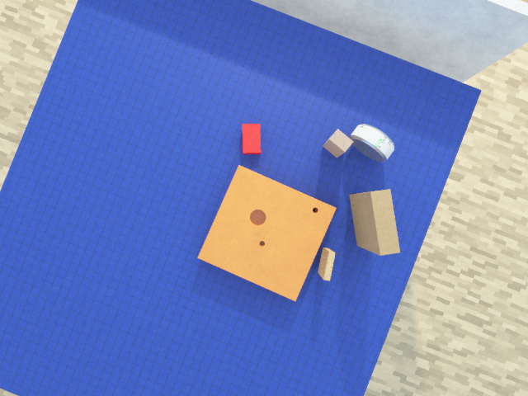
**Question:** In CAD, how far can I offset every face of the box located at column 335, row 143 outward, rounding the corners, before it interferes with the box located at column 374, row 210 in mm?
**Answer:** 81 millimetres

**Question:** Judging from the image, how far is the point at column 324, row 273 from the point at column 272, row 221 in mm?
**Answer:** 140 millimetres

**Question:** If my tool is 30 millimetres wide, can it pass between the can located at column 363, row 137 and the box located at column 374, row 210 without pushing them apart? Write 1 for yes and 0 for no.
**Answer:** 1

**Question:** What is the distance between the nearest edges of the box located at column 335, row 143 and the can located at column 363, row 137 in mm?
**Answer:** 12 millimetres

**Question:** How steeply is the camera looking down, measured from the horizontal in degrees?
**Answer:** 89 degrees

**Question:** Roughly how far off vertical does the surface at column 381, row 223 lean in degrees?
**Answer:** 90 degrees

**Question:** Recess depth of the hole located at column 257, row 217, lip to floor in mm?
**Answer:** 20 millimetres

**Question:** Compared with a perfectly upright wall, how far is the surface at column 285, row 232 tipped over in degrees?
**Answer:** 90 degrees

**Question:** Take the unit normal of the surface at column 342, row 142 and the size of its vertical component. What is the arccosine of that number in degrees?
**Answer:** 1 degree

